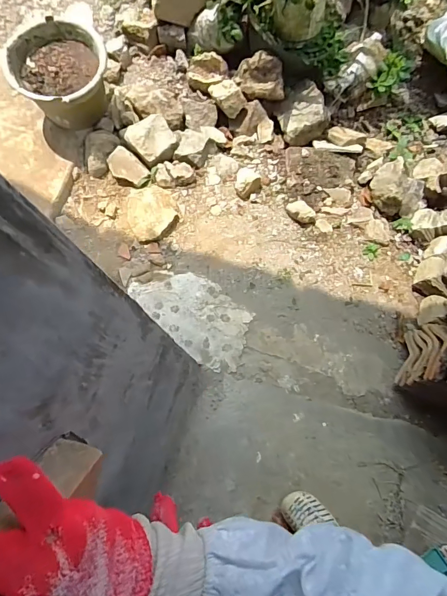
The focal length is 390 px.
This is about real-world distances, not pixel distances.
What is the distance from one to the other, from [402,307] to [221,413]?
2.112 feet

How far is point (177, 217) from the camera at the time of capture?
1.303 metres

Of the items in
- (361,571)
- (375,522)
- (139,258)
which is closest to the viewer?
(361,571)

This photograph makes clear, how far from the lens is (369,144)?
1.445 metres

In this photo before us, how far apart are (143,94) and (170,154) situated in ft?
0.886

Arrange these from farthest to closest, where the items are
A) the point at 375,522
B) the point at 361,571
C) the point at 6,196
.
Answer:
the point at 375,522 → the point at 361,571 → the point at 6,196

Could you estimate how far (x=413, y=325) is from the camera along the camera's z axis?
3.809 ft

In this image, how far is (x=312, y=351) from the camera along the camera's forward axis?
3.781 ft

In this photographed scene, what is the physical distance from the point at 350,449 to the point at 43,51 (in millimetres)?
1528

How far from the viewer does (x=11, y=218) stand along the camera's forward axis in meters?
0.186

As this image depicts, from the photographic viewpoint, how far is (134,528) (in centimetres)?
30.1

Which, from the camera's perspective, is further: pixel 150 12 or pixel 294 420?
pixel 150 12

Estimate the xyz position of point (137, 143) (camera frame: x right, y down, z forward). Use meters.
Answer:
(-0.286, -0.512, 1.281)

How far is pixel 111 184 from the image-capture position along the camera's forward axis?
1350 mm

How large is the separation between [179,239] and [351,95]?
2.730 feet

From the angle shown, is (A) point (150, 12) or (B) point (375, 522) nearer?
(B) point (375, 522)

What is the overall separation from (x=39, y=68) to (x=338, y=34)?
108.5cm

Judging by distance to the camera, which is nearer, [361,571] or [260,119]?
[361,571]

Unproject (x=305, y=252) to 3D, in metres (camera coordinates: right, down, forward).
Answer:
(0.267, -0.150, 1.266)

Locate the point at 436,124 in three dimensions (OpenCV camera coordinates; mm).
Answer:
(825, -675, 1501)

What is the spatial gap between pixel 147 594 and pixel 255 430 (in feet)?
2.724

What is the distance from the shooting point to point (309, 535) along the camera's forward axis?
1.084ft

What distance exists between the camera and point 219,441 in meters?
1.072
